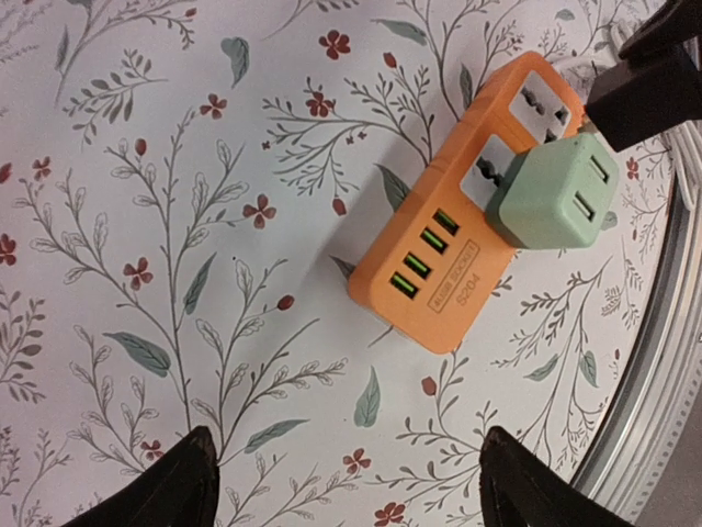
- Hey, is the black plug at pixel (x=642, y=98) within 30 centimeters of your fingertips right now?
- Yes.
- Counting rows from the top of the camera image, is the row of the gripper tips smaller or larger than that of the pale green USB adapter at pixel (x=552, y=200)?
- The row number is larger for the gripper tips.
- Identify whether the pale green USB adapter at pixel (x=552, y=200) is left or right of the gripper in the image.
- Should be right.
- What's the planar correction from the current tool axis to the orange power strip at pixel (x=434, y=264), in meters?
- In the gripper's own frame, pointing the fingers straight at the orange power strip at pixel (x=434, y=264) calls for a shift of 0.034 meters to the right and 0.023 meters up.
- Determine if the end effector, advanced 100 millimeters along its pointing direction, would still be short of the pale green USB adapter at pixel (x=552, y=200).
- No.
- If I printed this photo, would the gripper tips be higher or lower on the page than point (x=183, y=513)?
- The gripper tips are higher in the photo.
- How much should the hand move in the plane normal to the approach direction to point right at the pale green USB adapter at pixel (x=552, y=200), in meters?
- To center the pale green USB adapter at pixel (x=552, y=200) on the tool axis, the gripper moves 0.068 meters to the right and 0.057 meters up.
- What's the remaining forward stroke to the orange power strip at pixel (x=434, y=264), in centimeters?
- Around 7.0 centimeters forward.
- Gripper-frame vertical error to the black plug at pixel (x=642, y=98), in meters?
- In gripper coordinates, the vertical correction needed to align with the black plug at pixel (x=642, y=98) is 0.099 meters up.
